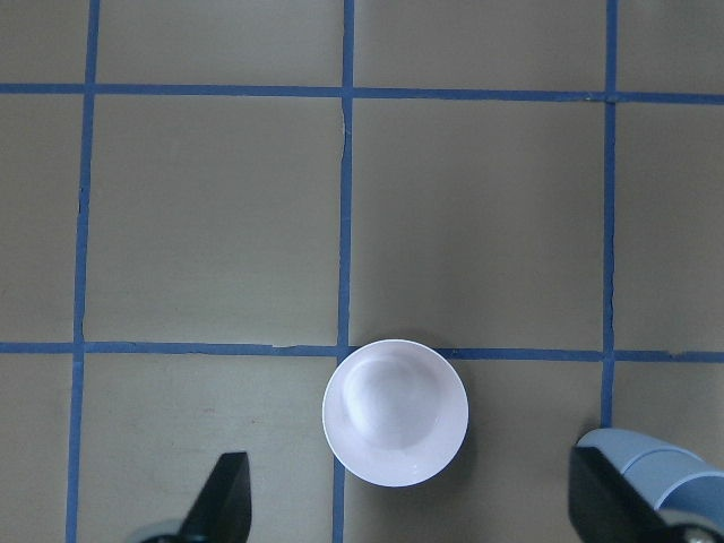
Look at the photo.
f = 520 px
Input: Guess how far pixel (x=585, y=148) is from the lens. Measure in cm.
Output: 48.2 centimetres from the camera.
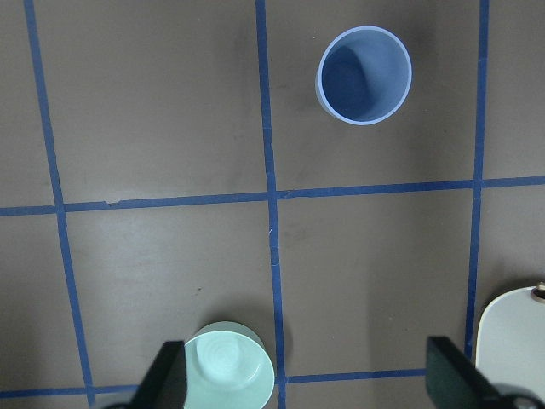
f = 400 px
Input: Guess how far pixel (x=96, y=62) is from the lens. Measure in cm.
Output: 42.1 centimetres from the camera.
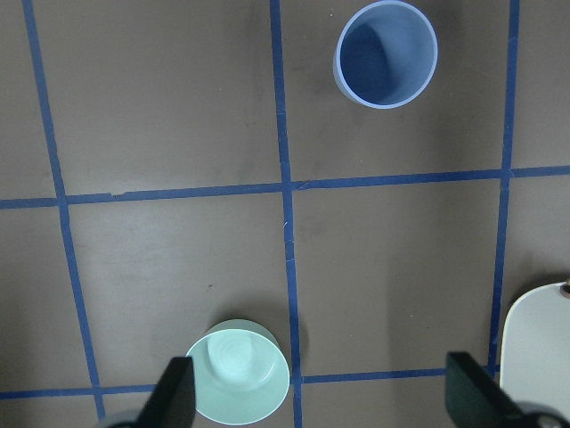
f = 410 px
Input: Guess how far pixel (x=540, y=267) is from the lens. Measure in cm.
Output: 46.8 centimetres from the camera.
